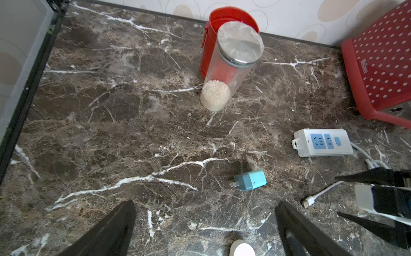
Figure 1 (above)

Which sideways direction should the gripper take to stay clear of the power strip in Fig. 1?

Left

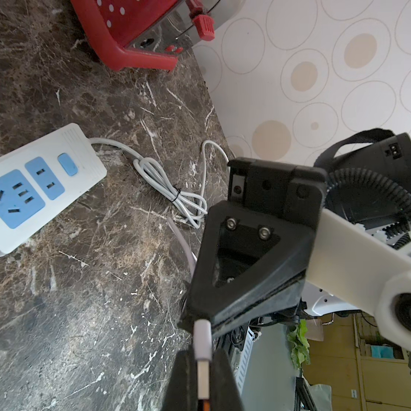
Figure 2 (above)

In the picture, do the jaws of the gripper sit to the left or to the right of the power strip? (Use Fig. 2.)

Right

